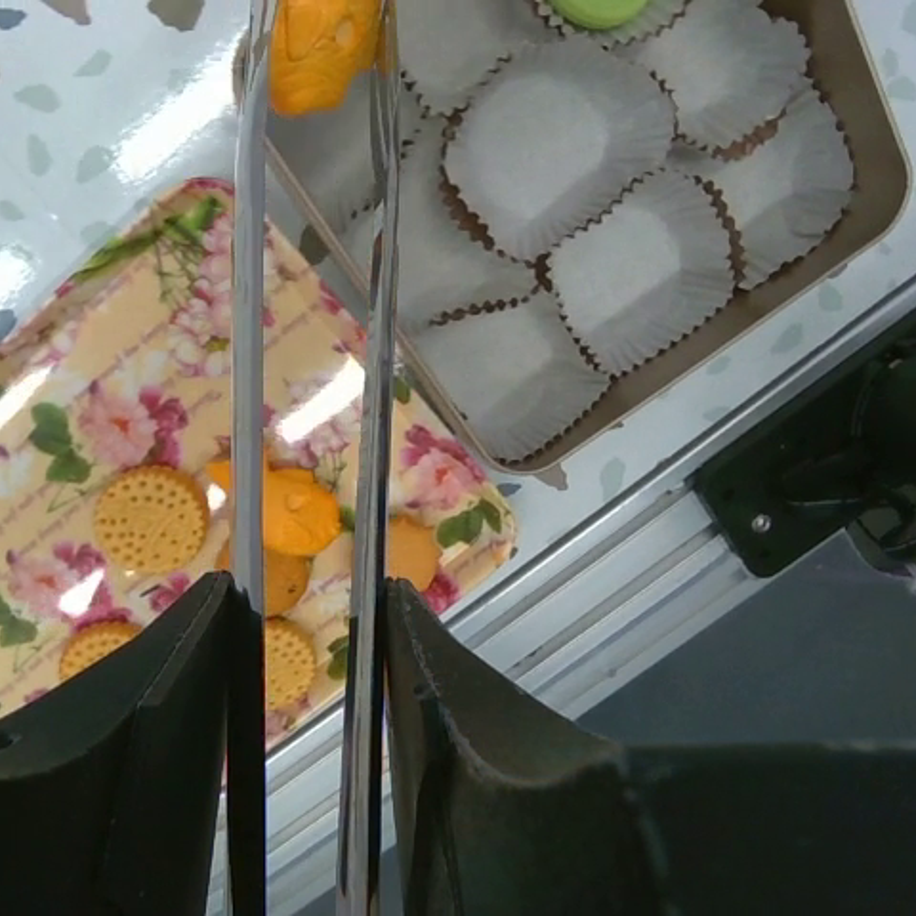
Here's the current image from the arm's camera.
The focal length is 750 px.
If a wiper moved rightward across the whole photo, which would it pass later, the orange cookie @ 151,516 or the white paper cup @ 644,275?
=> the white paper cup
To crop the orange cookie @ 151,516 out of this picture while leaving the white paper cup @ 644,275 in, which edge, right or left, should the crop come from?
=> left
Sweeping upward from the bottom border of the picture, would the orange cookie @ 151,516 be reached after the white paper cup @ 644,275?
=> no
